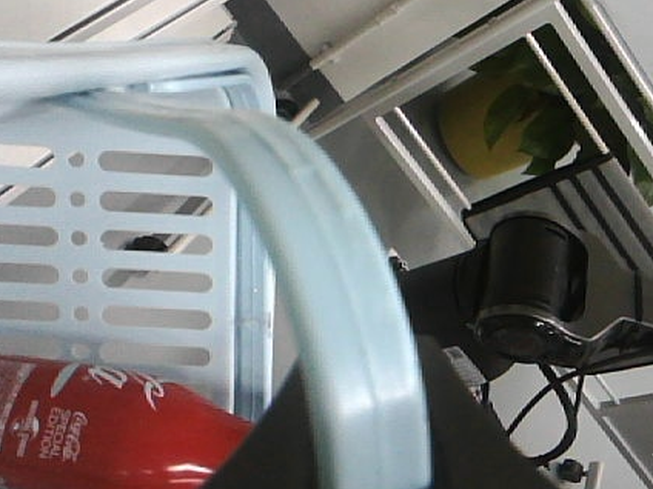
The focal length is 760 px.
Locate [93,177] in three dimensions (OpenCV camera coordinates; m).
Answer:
(-0.095, -0.028, 0.317)

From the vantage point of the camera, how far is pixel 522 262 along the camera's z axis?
1.683ft

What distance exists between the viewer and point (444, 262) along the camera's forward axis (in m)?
0.567

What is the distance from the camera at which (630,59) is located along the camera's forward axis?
0.975m

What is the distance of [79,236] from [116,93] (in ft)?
0.537

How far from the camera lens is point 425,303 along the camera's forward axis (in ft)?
1.822

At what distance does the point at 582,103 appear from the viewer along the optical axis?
3.727 ft

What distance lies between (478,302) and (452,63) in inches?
25.70

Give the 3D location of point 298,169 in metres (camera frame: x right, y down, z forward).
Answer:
(-0.004, -0.010, 0.097)

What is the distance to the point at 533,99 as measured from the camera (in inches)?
65.32

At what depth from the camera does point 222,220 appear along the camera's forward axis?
0.316 metres

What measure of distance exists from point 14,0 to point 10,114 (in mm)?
396

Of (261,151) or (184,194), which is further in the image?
(184,194)

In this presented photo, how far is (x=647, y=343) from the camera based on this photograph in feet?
1.700

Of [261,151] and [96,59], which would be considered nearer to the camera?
[261,151]

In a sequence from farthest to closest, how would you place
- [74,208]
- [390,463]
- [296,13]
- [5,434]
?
1. [296,13]
2. [74,208]
3. [5,434]
4. [390,463]

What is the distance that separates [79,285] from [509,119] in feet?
5.045

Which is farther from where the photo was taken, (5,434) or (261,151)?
(5,434)

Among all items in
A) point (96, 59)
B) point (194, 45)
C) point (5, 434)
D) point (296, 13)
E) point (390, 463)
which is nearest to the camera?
point (390, 463)

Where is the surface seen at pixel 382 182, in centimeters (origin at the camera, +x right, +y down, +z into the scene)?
(14.7, -16.1, 194.6)

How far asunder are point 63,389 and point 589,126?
38.56 inches

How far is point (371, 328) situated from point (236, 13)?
152.6 centimetres

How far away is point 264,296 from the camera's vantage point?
0.323 meters
